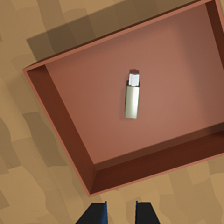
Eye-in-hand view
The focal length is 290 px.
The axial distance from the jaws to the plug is twenty-three centimetres.
